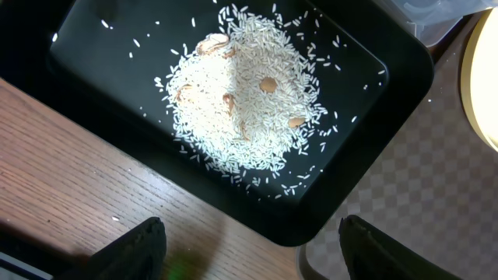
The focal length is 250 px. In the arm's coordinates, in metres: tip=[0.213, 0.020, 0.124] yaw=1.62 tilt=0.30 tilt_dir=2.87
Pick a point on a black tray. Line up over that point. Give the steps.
Black tray: at (106, 78)
Going straight down, the gripper lands at: (236, 152)
Error right in the image: about -0.106 m
Error up in the image: about 0.063 m
Image right, in the arm's axes = (cos(yaw), sin(yaw)) = (cos(1.62), sin(1.62)) = (-0.049, 0.999)
Image up, in the arm's axes = (-sin(yaw), cos(yaw)) = (-0.999, -0.049)
Move = error right * image right + error up * image up = -0.106 * (-0.049, 0.999) + 0.063 * (-0.999, -0.049) = (-0.058, -0.109) m
Goal = tip + move = (0.213, 0.020) + (-0.058, -0.109) = (0.155, -0.089) m
Distance to move = sqrt((-0.058)^2 + (-0.109)^2) = 0.123 m
Already lined up (within 0.02 m)? 0.123 >= 0.02, so no
